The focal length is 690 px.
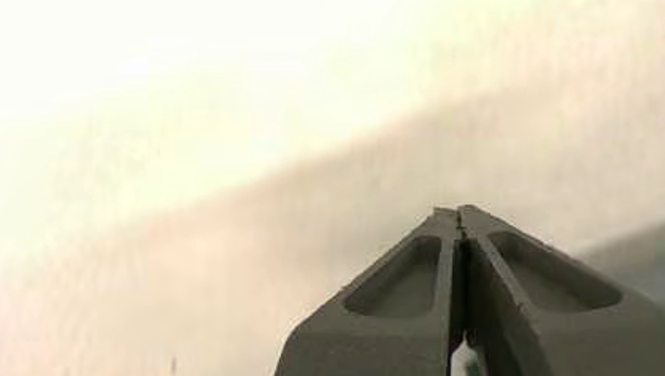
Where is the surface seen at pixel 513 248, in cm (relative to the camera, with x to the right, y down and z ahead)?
(3.0, 1.0, 11.4)

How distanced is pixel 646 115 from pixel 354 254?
0.134m

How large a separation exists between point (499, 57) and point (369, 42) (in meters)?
0.054

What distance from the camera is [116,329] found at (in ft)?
0.960

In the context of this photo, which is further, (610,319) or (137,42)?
(137,42)

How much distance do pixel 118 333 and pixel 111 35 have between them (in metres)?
0.120

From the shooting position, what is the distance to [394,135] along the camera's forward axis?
0.280 m

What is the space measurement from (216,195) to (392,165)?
0.237ft

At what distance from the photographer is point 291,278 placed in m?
0.286

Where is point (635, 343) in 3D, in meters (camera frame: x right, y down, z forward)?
(0.036, 0.018, 0.079)

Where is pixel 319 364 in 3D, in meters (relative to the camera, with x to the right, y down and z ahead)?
(-0.001, 0.020, 0.081)

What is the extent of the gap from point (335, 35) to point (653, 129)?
138 millimetres

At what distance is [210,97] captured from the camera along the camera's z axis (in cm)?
28.5

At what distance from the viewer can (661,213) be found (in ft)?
0.898

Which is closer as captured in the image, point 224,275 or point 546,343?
point 546,343

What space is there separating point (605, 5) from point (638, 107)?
4.5 centimetres

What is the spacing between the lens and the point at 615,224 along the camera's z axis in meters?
0.275

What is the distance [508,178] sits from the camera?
0.278 m

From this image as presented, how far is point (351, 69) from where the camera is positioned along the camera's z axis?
0.280 metres

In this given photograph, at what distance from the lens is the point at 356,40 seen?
280mm

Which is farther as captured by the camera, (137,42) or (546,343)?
(137,42)
